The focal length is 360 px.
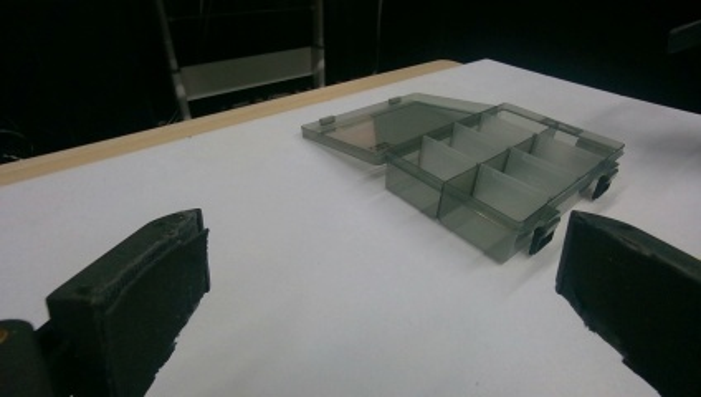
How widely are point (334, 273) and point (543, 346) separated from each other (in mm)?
139

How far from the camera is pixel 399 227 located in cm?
29.9

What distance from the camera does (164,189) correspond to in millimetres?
333

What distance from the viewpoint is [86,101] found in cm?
119.6

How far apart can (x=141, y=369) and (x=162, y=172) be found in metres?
0.332

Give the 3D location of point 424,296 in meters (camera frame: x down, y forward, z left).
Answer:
(0.066, 0.243, -0.050)

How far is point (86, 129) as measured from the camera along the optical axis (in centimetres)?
123.4

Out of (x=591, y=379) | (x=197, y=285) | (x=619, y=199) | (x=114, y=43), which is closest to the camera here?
(x=197, y=285)

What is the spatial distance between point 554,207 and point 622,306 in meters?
0.219

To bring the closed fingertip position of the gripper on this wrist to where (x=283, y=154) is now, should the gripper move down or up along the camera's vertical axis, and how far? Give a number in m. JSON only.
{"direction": "up", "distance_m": 0.055}

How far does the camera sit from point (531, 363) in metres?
0.208

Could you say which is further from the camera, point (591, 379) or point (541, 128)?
point (541, 128)

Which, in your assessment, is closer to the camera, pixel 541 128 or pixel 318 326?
pixel 318 326

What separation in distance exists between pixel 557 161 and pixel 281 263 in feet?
0.908

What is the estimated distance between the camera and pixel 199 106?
191.1 centimetres

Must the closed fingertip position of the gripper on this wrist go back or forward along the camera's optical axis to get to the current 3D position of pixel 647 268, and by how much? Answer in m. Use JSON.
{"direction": "back", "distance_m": 0.047}

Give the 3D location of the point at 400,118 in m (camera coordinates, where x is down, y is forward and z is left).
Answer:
(-0.103, 0.459, -0.064)

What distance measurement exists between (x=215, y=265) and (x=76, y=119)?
1.293m

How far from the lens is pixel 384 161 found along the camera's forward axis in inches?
13.00

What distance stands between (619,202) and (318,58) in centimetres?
188.1

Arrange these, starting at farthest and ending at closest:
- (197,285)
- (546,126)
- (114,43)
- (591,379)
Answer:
1. (114,43)
2. (546,126)
3. (591,379)
4. (197,285)

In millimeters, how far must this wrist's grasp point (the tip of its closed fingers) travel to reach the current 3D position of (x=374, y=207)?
206

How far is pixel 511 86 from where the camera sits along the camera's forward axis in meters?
0.582

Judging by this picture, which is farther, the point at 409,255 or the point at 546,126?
the point at 546,126

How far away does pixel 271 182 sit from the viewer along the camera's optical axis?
34.5cm

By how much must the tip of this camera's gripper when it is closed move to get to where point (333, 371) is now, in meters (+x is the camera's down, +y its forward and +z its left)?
(0.090, 0.088, 0.019)

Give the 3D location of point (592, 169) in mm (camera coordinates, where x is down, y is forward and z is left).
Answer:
(-25, 302, -205)
